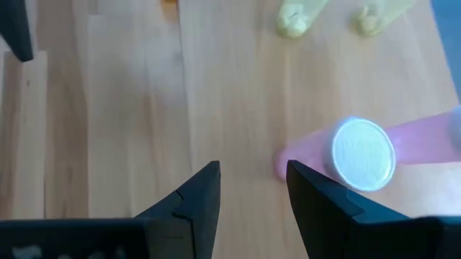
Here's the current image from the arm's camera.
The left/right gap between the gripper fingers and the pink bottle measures 0.080 metres to the right.
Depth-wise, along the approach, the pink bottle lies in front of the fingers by 0.010 metres.
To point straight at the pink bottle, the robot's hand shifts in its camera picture up.
